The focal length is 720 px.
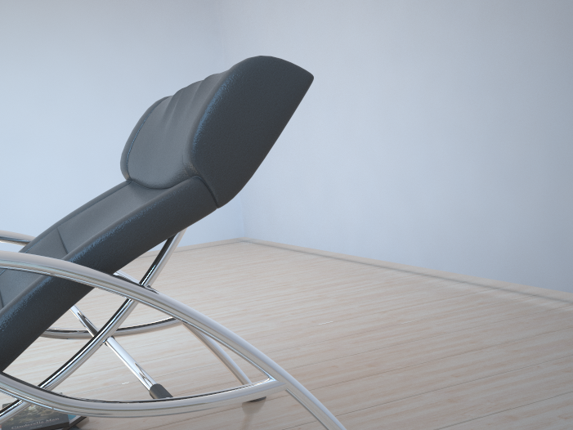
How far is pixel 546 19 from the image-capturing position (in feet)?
9.99

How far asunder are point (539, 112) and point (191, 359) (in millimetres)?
1775

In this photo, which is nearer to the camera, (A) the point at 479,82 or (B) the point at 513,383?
(B) the point at 513,383

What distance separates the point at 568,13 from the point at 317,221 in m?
2.55

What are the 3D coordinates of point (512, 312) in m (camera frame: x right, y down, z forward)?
(0.93, 0.40, 3.03)

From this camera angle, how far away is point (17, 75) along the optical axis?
18.9 feet

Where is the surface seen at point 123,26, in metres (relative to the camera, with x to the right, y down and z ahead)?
(-1.37, -1.59, 6.10)

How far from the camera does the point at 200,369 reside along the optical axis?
2.64 metres

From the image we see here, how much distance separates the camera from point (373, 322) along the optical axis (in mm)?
3096

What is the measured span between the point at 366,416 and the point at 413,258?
2.19 m

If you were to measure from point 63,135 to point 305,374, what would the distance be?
4.12 meters

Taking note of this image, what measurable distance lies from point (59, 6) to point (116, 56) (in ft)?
1.96

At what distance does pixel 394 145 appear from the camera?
417 cm

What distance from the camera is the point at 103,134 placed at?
239 inches

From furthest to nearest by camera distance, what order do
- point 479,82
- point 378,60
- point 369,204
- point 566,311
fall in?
point 369,204
point 378,60
point 479,82
point 566,311

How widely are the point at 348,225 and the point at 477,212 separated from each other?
1.31 m

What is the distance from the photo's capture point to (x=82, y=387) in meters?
2.57

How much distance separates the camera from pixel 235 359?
2.74m

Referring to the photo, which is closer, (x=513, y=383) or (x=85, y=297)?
(x=513, y=383)

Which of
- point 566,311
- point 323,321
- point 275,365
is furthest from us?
point 323,321

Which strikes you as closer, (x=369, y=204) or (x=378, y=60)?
(x=378, y=60)

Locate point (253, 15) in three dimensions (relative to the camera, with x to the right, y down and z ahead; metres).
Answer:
(-0.26, -1.56, 5.74)

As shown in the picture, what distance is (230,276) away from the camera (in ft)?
15.4
